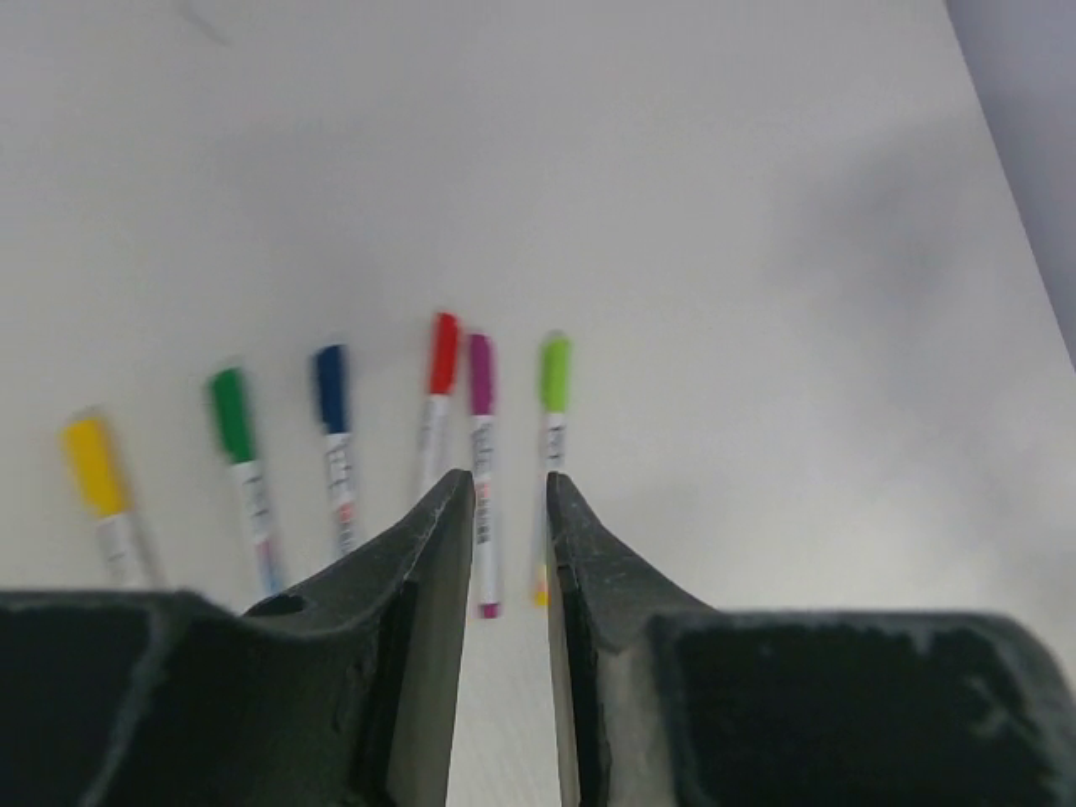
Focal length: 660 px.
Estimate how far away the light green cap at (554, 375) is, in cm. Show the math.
Real size ≈ 4.4 cm
Endpoints: (552, 410), (557, 331)
Size in pixels = √((557 - 552)² + (410 - 331)²) = 79 px
Depth = focal length × real size / size in pixels = 660 × 4.4 / 79 = 36.8 cm
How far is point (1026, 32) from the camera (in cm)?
57.4
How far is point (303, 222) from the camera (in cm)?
31.6
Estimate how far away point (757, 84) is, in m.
0.460
